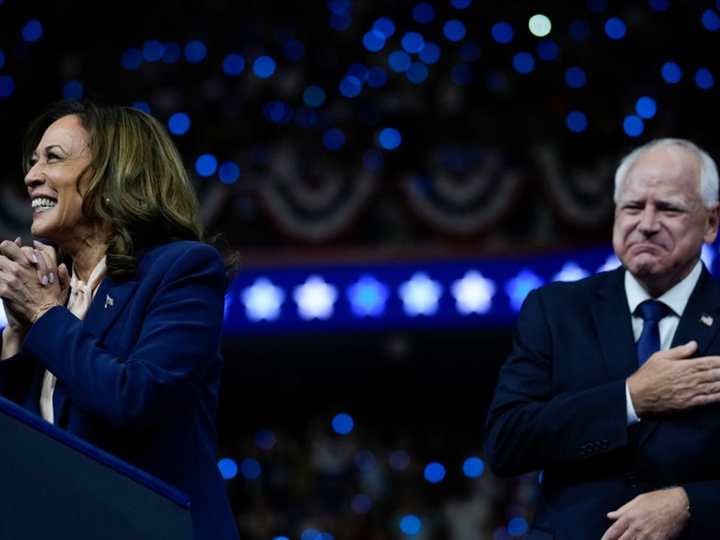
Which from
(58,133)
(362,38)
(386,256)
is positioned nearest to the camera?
(58,133)

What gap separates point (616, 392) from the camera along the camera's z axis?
5.10 meters

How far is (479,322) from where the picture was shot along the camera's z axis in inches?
883

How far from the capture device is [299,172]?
2184 cm

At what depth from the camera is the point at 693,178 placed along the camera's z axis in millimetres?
5464

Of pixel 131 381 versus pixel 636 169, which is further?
pixel 636 169

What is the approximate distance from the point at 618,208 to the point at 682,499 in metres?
0.86

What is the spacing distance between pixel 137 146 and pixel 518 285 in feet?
56.2

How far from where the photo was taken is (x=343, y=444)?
23187 millimetres

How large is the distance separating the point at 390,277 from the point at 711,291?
1673cm

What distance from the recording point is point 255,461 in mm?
24731

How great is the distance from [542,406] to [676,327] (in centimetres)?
39

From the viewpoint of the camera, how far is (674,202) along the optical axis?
5.40 metres

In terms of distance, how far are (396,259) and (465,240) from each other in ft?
2.10

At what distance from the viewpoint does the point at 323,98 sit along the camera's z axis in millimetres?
24905

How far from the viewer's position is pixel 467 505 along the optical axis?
21.1m

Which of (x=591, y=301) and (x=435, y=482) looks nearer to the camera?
(x=591, y=301)

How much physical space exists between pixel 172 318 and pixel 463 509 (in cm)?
1696

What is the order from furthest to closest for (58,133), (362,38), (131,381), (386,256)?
(362,38)
(386,256)
(58,133)
(131,381)

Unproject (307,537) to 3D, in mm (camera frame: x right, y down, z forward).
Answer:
(-404, 2062, 20530)

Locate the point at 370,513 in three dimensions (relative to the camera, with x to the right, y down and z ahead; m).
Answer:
(0.08, 1.89, 20.70)

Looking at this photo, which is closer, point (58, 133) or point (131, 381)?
point (131, 381)

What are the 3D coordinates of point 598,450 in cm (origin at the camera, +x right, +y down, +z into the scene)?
(45, 34, 506)
